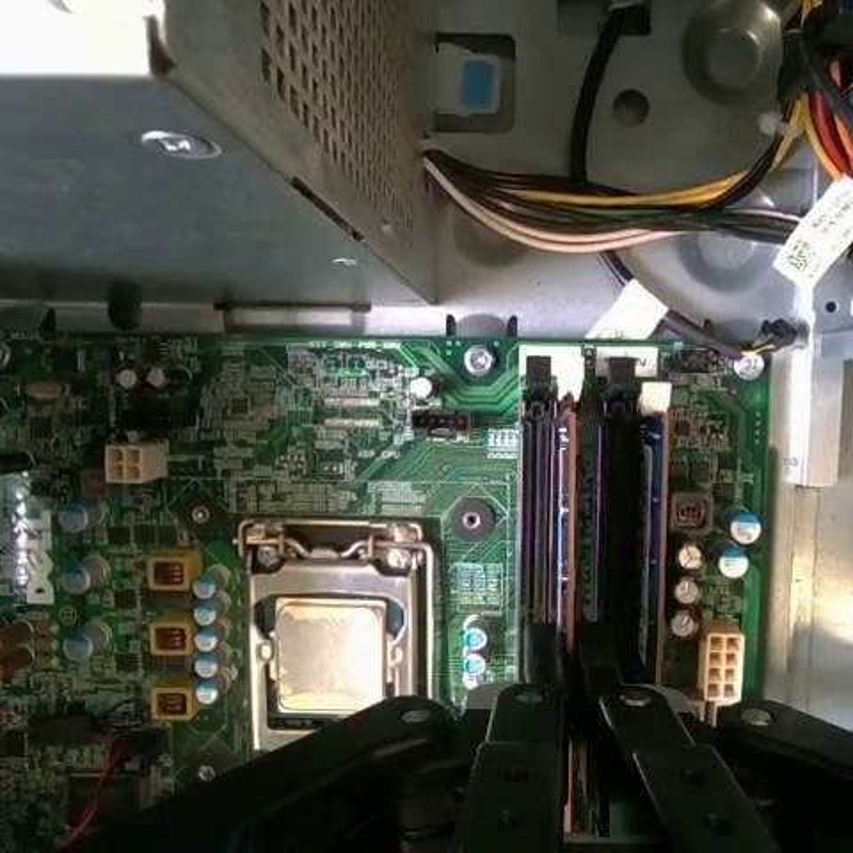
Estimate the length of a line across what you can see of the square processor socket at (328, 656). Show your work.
Physical size ~ 3.1 cm
Opposite edges: (274, 656), (388, 656)
Apparent size = 388 - 274 = 114 px
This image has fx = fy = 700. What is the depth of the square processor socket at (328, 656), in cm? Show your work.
Depth = focal length * physical size / apparent size = 700 * 3.1 / 114 = 19.0 cm
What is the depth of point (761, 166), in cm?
17.6
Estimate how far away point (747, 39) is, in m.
0.193
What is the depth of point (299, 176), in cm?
7.6
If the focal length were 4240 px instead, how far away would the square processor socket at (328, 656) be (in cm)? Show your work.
Depth = focal length * physical size / apparent size = 4240 * 3.1 / 114 = 115.3 cm
